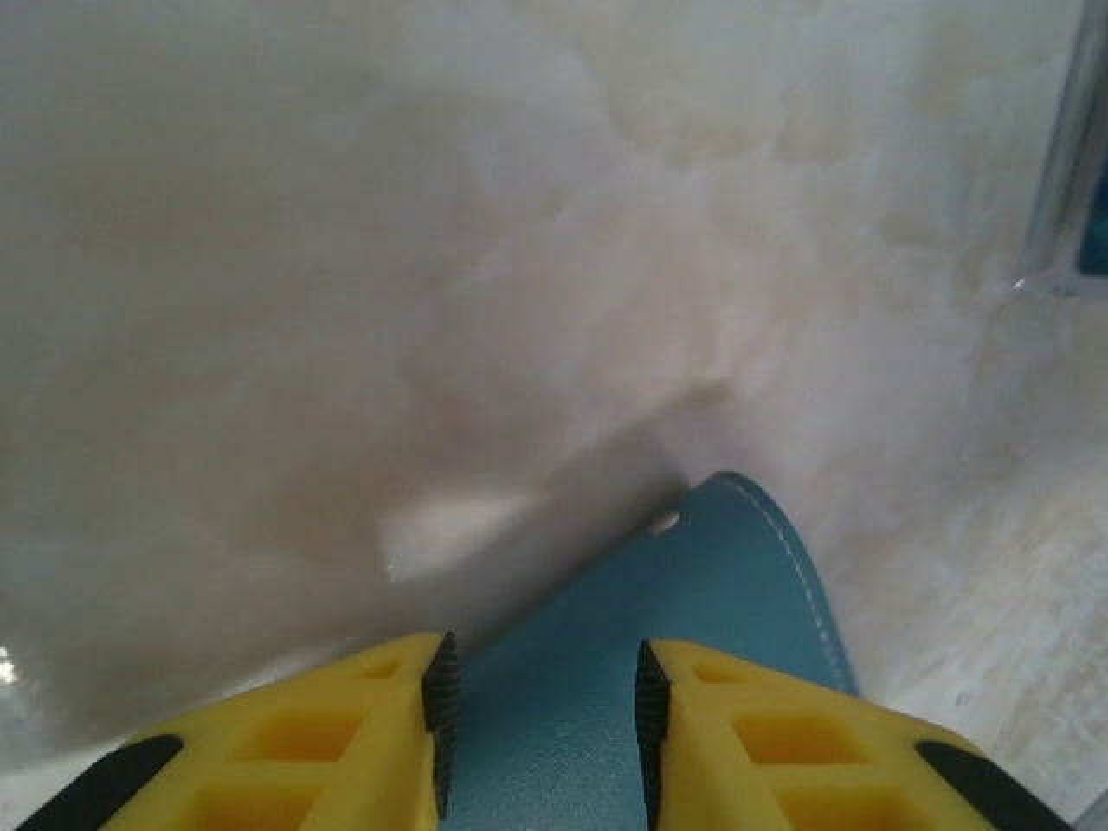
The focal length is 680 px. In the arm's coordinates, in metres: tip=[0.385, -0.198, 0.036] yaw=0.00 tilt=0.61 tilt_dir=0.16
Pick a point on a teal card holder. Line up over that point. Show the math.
Teal card holder: at (736, 589)
Where the gripper would land: (472, 593)
Error right in the image: about 0.045 m
Error up in the image: about -0.007 m
Image right, in the arm's axes = (cos(yaw), sin(yaw)) = (cos(0.00), sin(0.00)) = (1.000, 0.000)
Image up, in the arm's axes = (-sin(yaw), cos(yaw)) = (0.000, 1.000)
Move = error right * image right + error up * image up = 0.045 * (1.000, 0.000) + (-0.007) * (0.000, 1.000) = (0.045, -0.007) m
New position = tip + move = (0.385, -0.198) + (0.045, -0.007) = (0.430, -0.205) m
Distance to move = sqrt(0.045^2 + (-0.007)^2) = 0.046 m
Lined up before the move (within 0.02 m)? 0.046 >= 0.02, so no
